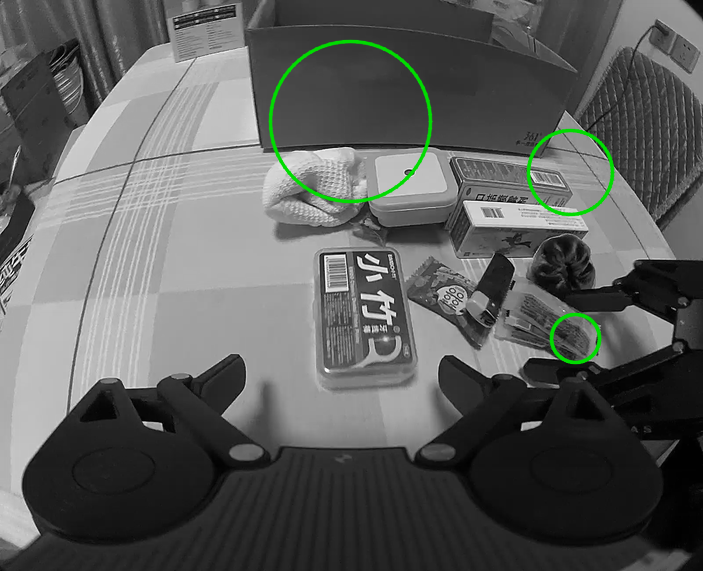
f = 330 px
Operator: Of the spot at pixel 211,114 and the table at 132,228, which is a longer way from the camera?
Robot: The spot at pixel 211,114.
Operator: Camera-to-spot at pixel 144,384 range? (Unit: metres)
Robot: 0.179 metres.
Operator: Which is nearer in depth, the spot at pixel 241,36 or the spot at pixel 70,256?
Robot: The spot at pixel 70,256.
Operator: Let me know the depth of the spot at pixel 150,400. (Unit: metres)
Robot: 0.081 metres.
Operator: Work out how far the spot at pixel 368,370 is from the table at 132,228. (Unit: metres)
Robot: 0.234 metres.
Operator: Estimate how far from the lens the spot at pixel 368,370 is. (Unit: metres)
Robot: 0.169 metres.
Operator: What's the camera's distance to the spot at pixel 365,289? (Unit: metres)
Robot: 0.191 metres.
